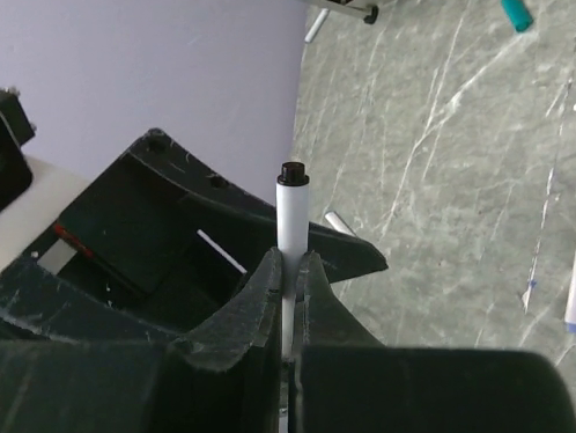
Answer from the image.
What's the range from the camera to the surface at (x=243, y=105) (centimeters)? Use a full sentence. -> From the viewpoint of this photo, the surface at (x=243, y=105) is 75.8 cm away.
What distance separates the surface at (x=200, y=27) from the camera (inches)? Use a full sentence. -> The surface at (x=200, y=27) is at a depth of 28.1 in.
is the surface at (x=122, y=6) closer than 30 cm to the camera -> no
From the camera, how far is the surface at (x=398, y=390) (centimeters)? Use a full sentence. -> The surface at (x=398, y=390) lies at roughly 3.2 cm from the camera.
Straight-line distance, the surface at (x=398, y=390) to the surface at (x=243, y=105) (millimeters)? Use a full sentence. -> The distance of the surface at (x=398, y=390) from the surface at (x=243, y=105) is about 757 mm.
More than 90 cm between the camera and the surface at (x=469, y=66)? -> no
